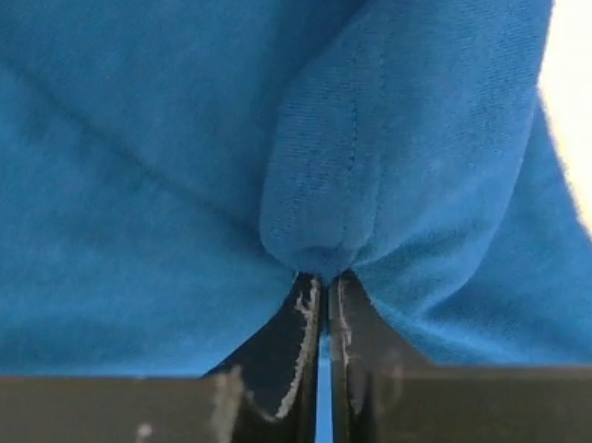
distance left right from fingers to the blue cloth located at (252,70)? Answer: left 1.6 cm
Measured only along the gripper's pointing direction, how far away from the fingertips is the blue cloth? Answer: about 2.7 cm
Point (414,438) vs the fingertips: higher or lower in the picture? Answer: lower
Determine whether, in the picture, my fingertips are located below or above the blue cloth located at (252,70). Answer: below
